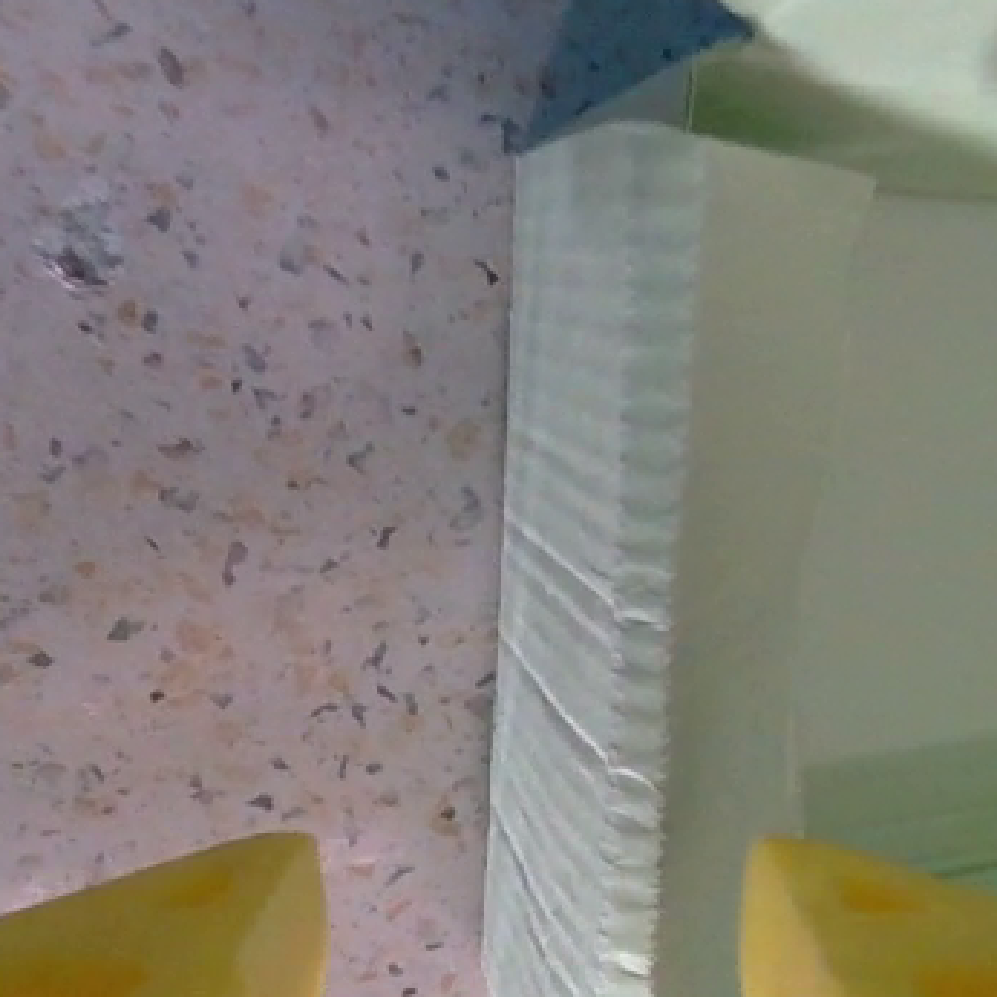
The gap between the jaw tips and the paper box at 966,525 is about 4 inches.
